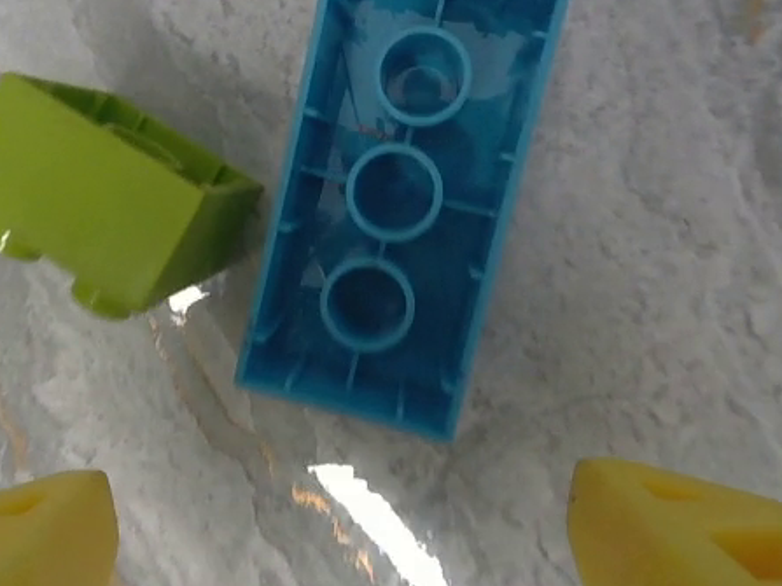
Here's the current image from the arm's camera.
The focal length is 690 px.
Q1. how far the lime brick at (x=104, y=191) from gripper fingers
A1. 0.052 m

